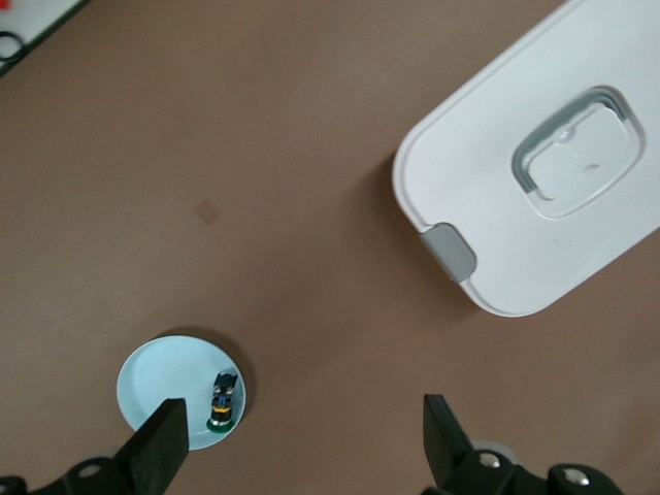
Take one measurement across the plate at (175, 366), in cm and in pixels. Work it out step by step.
Actual size ≈ 18.6 cm
Edge pixels: (122, 367), (243, 411)
Apparent size = √((243 - 122)² + (411 - 367)²) = 129 px
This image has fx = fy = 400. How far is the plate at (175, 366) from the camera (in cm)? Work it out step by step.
Distance from the camera = focal length · actual size / apparent size = 400 · 18.6 / 129 = 57.7 cm
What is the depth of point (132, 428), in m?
0.61
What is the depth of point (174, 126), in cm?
51.9
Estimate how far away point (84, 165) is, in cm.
52.6
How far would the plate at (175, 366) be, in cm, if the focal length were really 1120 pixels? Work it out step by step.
Distance from the camera = focal length · actual size / apparent size = 1120 · 18.6 / 129 = 161.5 cm
